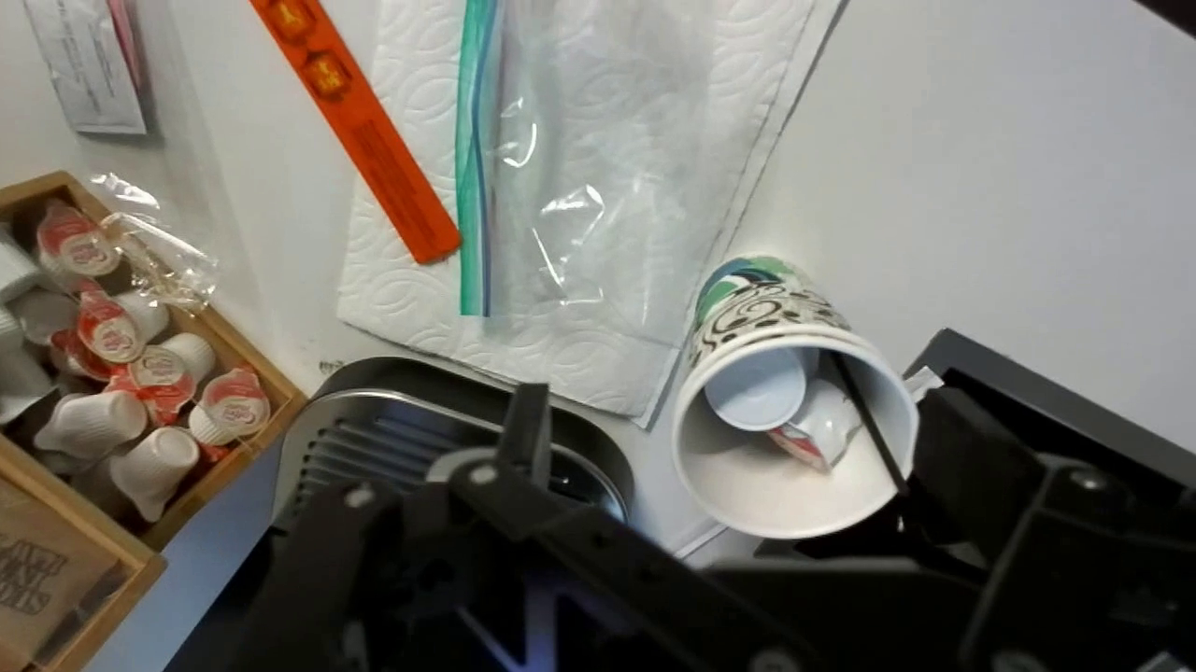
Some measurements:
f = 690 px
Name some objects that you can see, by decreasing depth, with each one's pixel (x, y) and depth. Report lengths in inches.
- clear plastic wrapper: [167, 268], 14.3 in
- clear plastic wrapper: [582, 179], 12.9 in
- orange level: [311, 43], 12.2 in
- white paper towel: [765, 50], 11.7 in
- wooden box: [139, 547], 11.0 in

